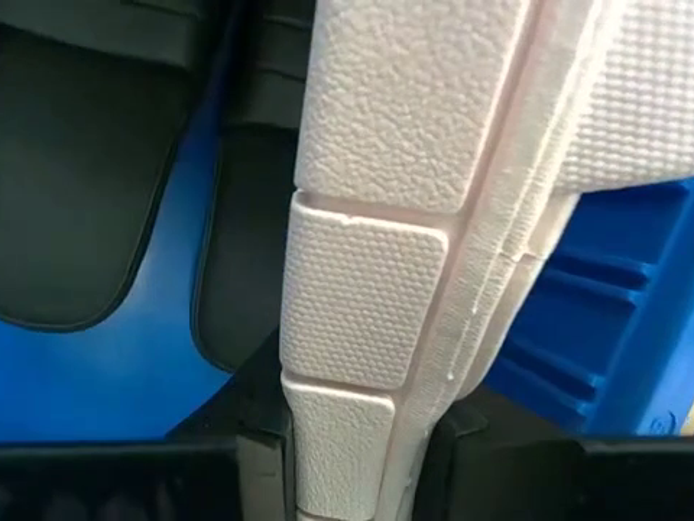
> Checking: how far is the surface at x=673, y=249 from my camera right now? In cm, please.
13.0
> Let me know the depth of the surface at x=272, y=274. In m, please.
0.263
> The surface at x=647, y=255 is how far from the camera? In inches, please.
5.3
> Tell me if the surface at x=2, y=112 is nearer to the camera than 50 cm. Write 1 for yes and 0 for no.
1
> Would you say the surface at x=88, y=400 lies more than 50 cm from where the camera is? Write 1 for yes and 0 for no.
0
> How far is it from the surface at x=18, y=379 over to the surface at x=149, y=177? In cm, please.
14.3
